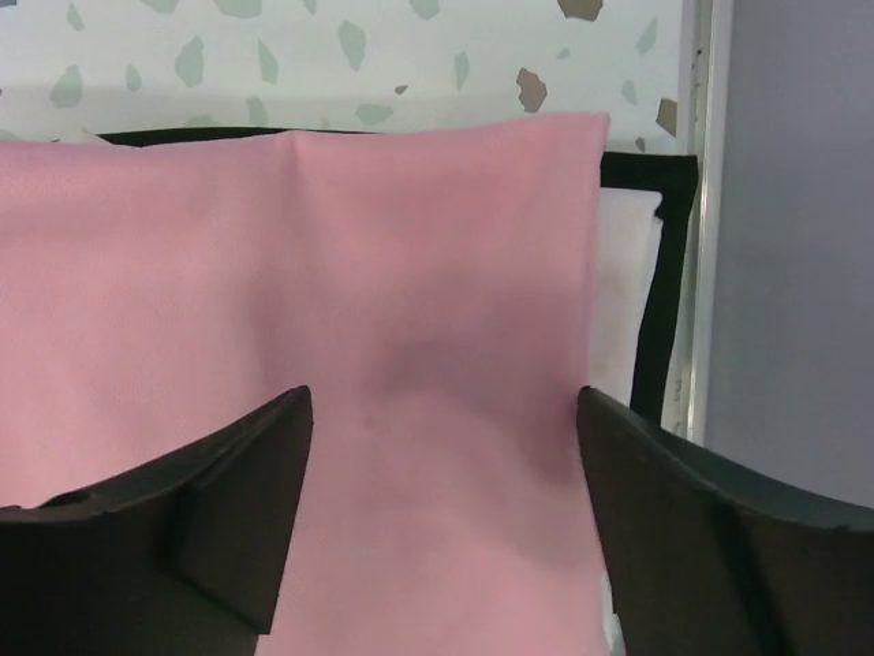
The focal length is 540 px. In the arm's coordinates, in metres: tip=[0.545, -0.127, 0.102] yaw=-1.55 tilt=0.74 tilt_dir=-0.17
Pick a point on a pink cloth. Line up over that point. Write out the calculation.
Pink cloth: at (407, 274)
Going straight down, the gripper lands at: (429, 378)
Error right in the image: about -0.006 m
Error up in the image: about 0.034 m
Image right, in the arm's axes = (cos(yaw), sin(yaw)) = (cos(-1.55), sin(-1.55)) = (0.021, -1.000)
Image up, in the arm's axes = (-sin(yaw), cos(yaw)) = (1.000, 0.021)
Move = error right * image right + error up * image up = -0.006 * (0.021, -1.000) + 0.034 * (1.000, 0.021) = (0.034, 0.007) m
Goal = tip + move = (0.545, -0.127) + (0.034, 0.007) = (0.579, -0.120) m
Length of the move = sqrt(0.034^2 + 0.007^2) = 0.035 m
Lined up to begin with (within 0.02 m)? 0.035 >= 0.02, so no
